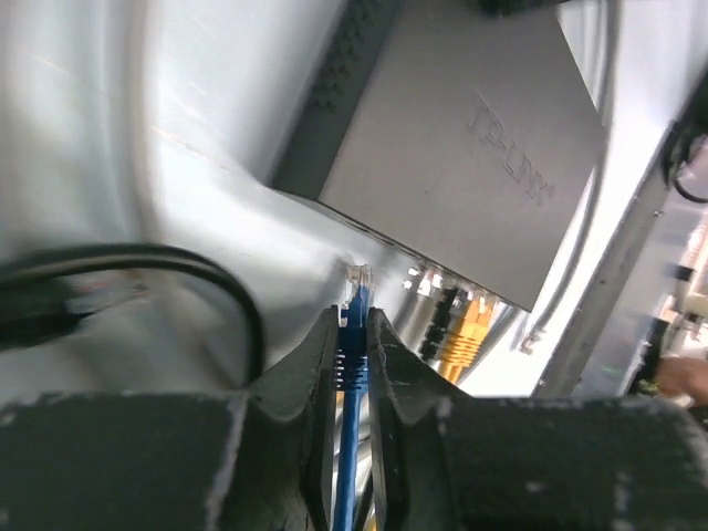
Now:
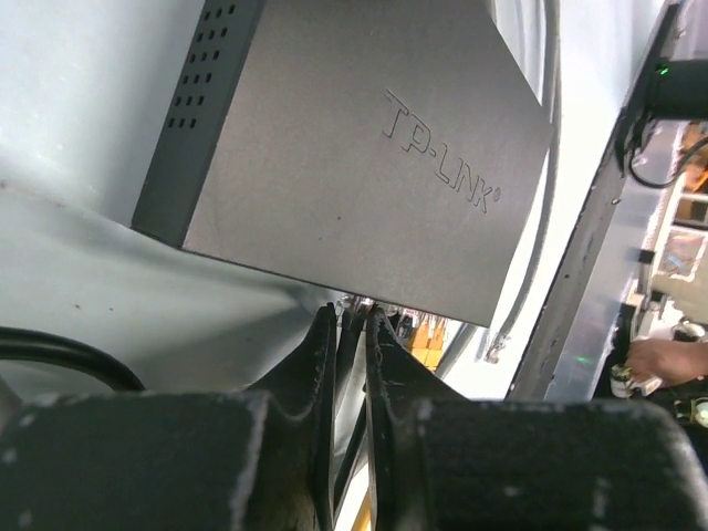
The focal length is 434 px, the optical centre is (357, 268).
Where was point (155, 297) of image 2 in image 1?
[274, 249]
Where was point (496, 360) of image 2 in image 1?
[530, 351]
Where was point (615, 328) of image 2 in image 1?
[645, 342]
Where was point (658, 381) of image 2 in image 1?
[687, 398]
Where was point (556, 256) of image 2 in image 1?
[595, 259]
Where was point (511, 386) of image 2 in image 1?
[540, 382]
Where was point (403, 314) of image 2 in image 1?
[460, 288]
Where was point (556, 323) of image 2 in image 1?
[588, 327]
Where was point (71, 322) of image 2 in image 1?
[218, 260]
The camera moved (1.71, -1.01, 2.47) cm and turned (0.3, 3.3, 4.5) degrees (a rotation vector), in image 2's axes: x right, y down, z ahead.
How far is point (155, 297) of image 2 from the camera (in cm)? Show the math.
In image 1: (274, 249)
Lens distortion: small
With the camera's turn undone = (274, 249) rotated by (-0.3, -3.3, -4.5) degrees = (247, 259)
Parallax in x = 247 − 155 = 92 px
Pixels from centre = 247 − 357 = -110 px
Depth = (focal length × move right − pixels from centre × move ahead) / parallax = (434 × 1.71 − (-110) × 2.47) / 92 = (742.14 − (-271.7)) / 92 = 1013.84 / 92 = 11.0 cm
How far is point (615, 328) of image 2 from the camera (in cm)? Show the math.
In image 1: (645, 342)
Lens distortion: small
With the camera's turn undone = (645, 342) rotated by (-0.3, -3.3, -4.5) degrees = (615, 321)
Parallax in y = 321 − 328 = -7 px, too small to triangulate
Depth by eye ≈ 82.8 cm
